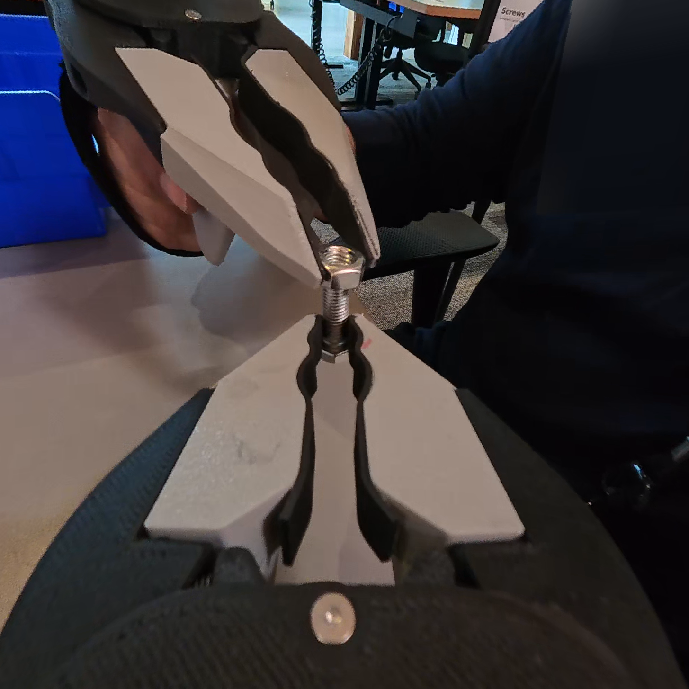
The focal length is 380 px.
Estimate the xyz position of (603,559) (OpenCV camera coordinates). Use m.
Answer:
(0.041, 0.034, 0.060)

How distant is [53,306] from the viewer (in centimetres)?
24.7

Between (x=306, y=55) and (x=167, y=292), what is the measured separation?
17.3cm

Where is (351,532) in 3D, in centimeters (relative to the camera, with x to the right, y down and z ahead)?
(0.3, 8.7, 17.3)

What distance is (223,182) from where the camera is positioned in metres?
0.116

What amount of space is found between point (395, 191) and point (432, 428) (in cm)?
31.9

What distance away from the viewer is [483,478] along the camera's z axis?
0.073 meters

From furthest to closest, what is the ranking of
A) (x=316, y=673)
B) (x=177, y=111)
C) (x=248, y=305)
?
(x=248, y=305)
(x=177, y=111)
(x=316, y=673)

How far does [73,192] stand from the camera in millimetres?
268

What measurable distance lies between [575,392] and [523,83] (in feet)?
0.792

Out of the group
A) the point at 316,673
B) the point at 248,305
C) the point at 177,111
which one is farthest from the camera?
the point at 248,305

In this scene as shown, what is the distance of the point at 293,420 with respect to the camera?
0.085m

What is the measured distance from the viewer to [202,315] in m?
0.256

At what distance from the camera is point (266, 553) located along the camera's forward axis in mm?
70

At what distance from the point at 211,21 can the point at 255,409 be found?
15.1 centimetres

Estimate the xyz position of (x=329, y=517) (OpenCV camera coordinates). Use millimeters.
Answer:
(-8, 82, 177)

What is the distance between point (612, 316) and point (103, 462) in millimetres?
313

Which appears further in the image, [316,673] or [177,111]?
[177,111]

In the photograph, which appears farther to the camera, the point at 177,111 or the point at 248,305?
the point at 248,305

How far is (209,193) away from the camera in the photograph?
4.64 inches

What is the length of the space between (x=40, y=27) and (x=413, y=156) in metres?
0.358

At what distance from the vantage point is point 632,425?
0.247 m
